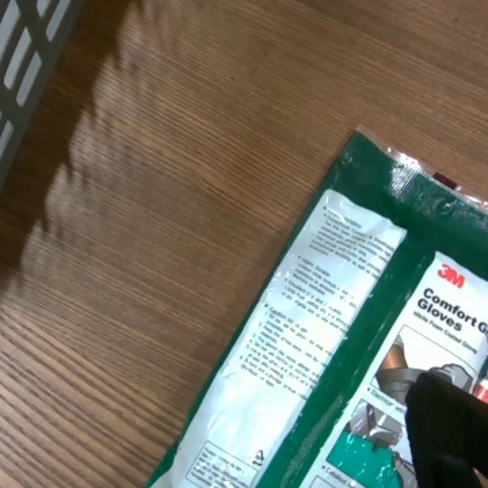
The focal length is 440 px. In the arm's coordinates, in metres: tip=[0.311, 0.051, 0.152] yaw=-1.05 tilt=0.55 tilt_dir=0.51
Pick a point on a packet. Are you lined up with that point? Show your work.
Packet: pixel (396, 292)
Where the gripper would land: (179, 327)
Gap right in the picture ≈ 0.122 m
Gap up in the picture ≈ 0.022 m
Picture right, in the arm's axes = (cos(yaw), sin(yaw)) = (cos(-1.05), sin(-1.05)) = (0.498, -0.867)
Picture up, in the arm's axes = (-sin(yaw), cos(yaw)) = (0.867, 0.498)
Move = gap right × picture right + gap up × picture up = 0.122 × (0.498, -0.867) + 0.022 × (0.867, 0.498) = (0.080, -0.095) m
New position = tip + move = (0.311, 0.051) + (0.080, -0.095) = (0.391, -0.044) m
Length of the move = √(0.080² + (-0.095)²) = 0.124 m
Lined up (within 0.02 m)? 0.124 ≥ 0.02, so no
